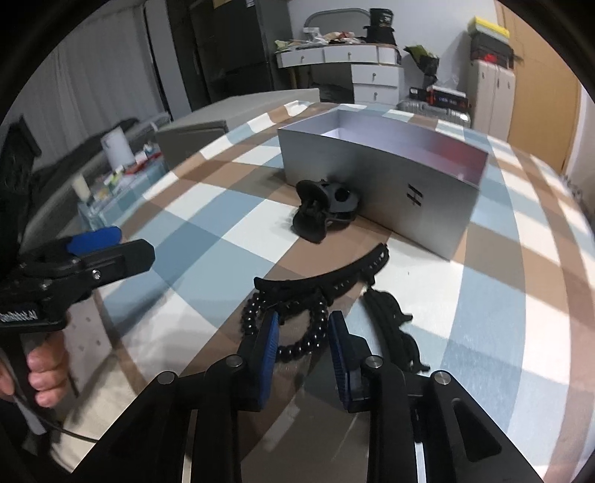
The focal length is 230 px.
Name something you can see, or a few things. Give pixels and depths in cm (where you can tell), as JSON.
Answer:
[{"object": "open grey box", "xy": [379, 175], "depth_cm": 15.1}, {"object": "table", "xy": [208, 238], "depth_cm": 19.7}, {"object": "black beaded bracelet", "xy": [294, 327]}]

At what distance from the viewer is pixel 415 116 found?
0.43 m

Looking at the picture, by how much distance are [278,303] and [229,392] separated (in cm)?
7.8

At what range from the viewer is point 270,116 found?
1.440ft

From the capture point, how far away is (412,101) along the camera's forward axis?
1057mm

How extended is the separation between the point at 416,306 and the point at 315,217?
0.09 metres

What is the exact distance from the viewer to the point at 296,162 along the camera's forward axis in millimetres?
209

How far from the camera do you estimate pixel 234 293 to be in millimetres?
153

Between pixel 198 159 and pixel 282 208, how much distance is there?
0.783 feet

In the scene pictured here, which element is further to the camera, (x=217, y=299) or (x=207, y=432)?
(x=217, y=299)

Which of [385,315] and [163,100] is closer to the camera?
[385,315]

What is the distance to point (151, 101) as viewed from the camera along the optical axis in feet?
6.62

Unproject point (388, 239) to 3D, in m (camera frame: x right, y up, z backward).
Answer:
(0.066, 0.015, -0.170)

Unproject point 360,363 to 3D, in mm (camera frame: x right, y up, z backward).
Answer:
(21, -39, -77)

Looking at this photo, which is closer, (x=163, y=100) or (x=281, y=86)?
(x=281, y=86)

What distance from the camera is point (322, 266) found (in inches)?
6.31

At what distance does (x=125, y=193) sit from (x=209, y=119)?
445mm

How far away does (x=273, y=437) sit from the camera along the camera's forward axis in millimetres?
89
